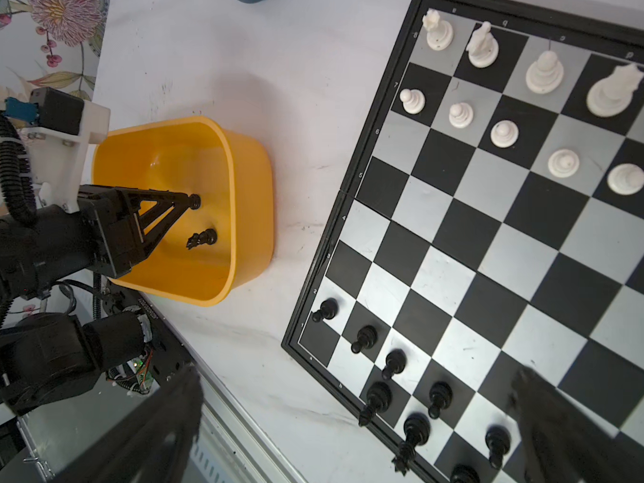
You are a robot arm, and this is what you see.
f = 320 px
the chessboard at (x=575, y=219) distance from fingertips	17 centimetres
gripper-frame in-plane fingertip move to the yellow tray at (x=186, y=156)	left: 20 centimetres, then down: 4 centimetres
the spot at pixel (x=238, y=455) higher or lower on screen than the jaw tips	lower
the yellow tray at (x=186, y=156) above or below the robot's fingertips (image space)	above
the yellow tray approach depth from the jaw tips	32 centimetres
